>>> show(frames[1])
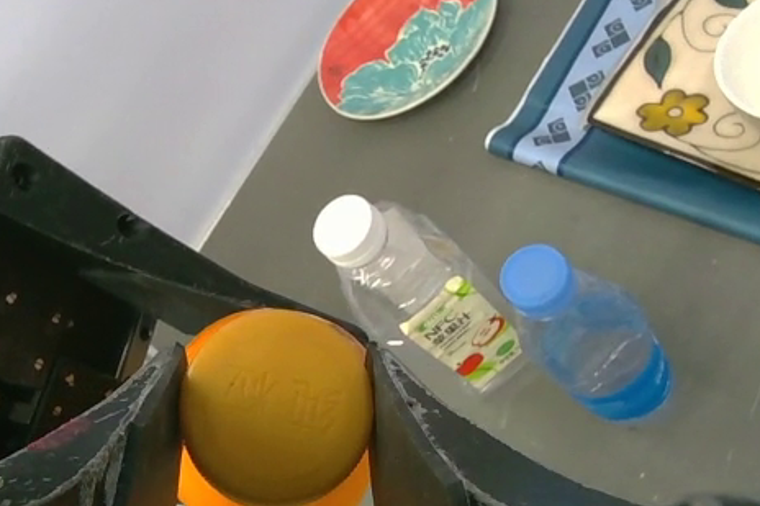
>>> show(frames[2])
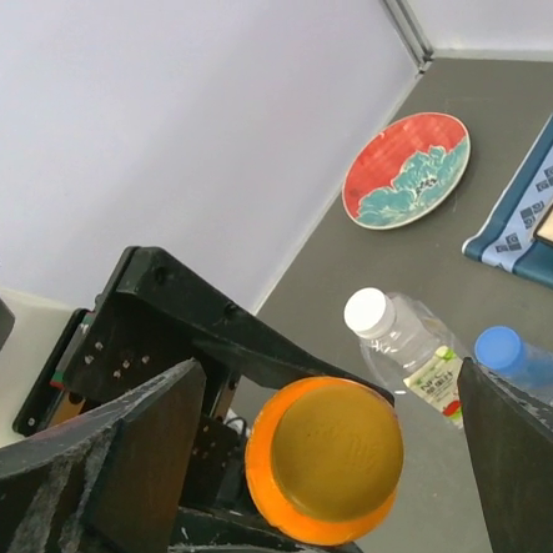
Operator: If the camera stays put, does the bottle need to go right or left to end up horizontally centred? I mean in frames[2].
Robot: left
